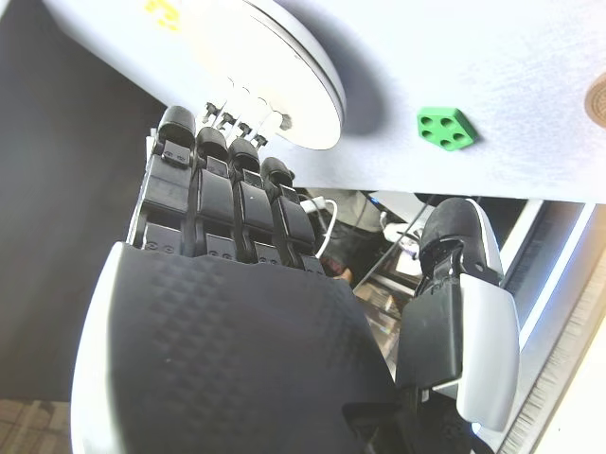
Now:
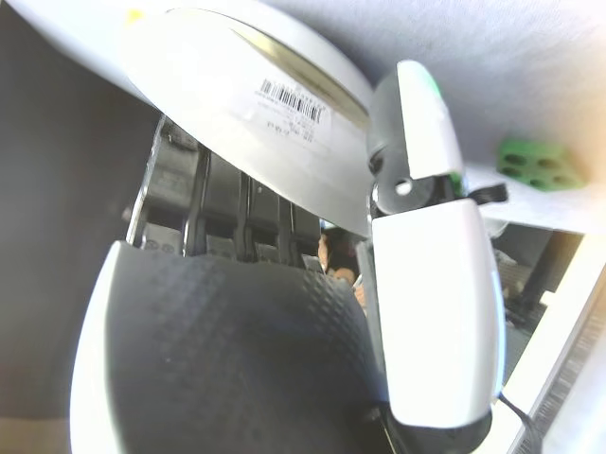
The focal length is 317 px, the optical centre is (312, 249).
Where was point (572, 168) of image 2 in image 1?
[463, 126]
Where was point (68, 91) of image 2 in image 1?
[72, 74]
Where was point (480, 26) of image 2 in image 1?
[394, 21]
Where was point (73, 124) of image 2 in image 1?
[72, 105]
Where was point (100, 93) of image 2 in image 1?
[102, 80]
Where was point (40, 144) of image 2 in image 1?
[38, 118]
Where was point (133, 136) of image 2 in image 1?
[126, 124]
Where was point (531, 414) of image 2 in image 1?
hidden
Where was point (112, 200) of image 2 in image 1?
[98, 181]
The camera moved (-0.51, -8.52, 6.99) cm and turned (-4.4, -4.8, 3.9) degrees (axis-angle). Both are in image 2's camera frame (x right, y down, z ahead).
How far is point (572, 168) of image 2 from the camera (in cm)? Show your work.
In image 1: (463, 126)
Lens distortion: too large to triangulate
Depth by eye ≈ 16.7 cm
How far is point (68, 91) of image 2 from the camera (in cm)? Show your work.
In image 1: (72, 74)
Lens distortion: too large to triangulate
Depth by eye ≈ 63.7 cm
